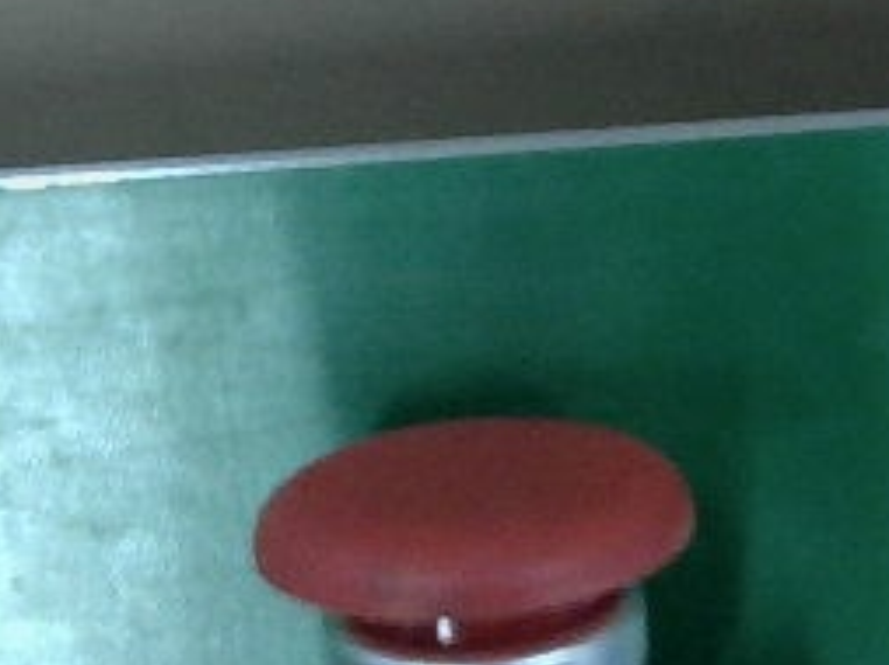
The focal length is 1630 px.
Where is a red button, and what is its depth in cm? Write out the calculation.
Pixel: (488, 523)
Endpoints: (257, 535), (687, 535)
Apparent span = 687 - 257 = 430 px
Real span ~ 3.9 cm
Depth = focal length * real span / apparent span = 1630 * 3.9 / 430 = 14.8 cm
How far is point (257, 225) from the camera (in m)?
0.163
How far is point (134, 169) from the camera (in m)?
0.162
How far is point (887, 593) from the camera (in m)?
0.165
